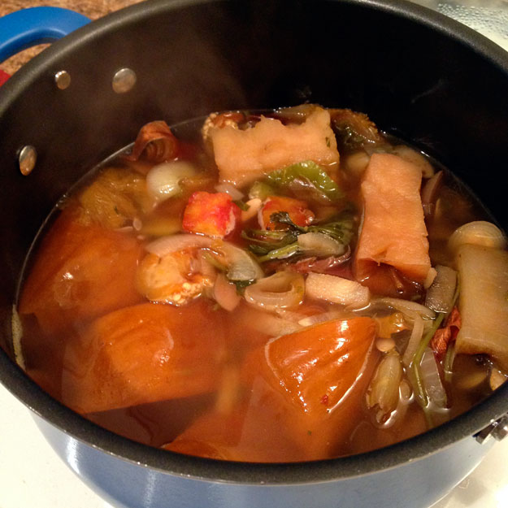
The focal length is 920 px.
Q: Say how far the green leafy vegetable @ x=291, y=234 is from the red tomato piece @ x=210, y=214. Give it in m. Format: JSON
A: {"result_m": 0.038}
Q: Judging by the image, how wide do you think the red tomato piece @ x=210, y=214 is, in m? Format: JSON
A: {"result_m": 0.025}
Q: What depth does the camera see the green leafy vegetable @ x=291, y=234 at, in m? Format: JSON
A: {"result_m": 0.407}
